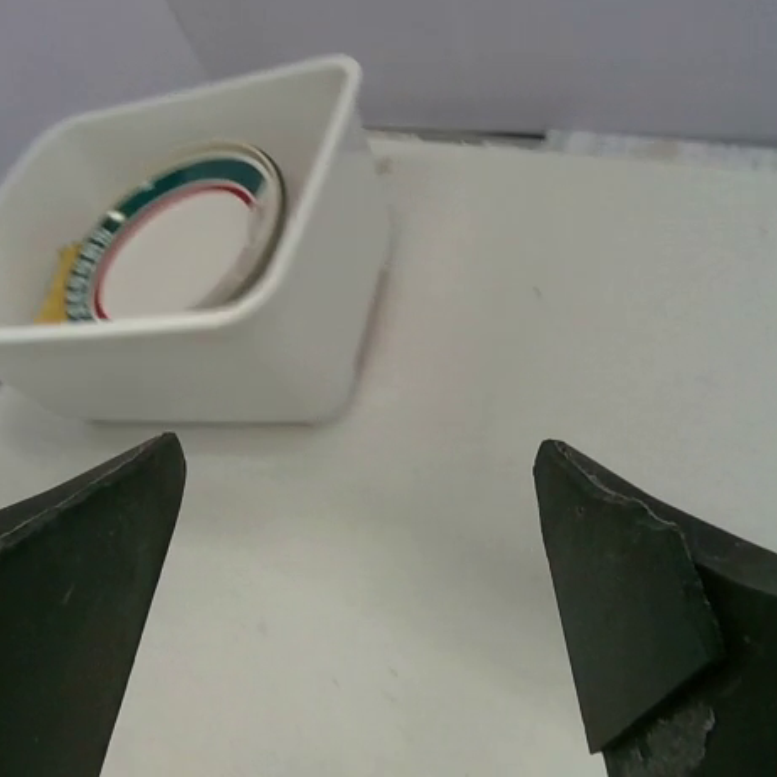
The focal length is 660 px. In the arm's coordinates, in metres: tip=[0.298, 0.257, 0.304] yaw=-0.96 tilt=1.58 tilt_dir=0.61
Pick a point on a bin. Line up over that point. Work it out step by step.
Bin: pixel (199, 356)
Going straight down, the gripper lands at: (545, 728)
Error right in the image ~ -0.177 m
Error up in the image ~ 0.207 m
Image right, in the arm's axes = (cos(yaw), sin(yaw)) = (cos(-0.96), sin(-0.96)) = (0.574, -0.819)
Image up, in the arm's axes = (-sin(yaw), cos(yaw)) = (0.819, 0.574)
Move = error right * image right + error up * image up = -0.177 * (0.574, -0.819) + 0.207 * (0.819, 0.574) = (0.068, 0.264) m
Goal = tip + move = (0.298, 0.257) + (0.068, 0.264) = (0.366, 0.521) m
Distance to move = sqrt(0.068**2 + 0.264**2) = 0.273 m
Lined up to begin with (within 0.02 m)? 0.273 >= 0.02, so no
